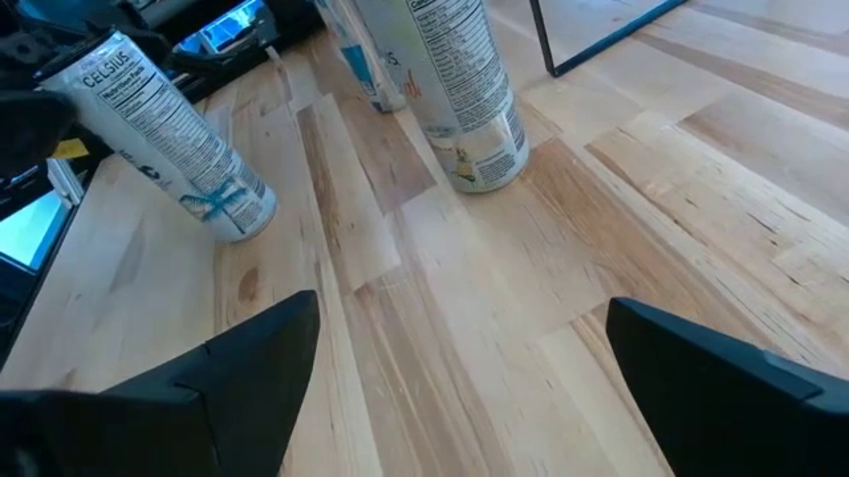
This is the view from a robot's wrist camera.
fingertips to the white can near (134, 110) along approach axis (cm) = 17.9
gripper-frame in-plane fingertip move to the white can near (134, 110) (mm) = 195 to the left / 37 up
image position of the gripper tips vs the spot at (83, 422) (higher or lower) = higher
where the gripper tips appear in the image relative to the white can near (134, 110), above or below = below
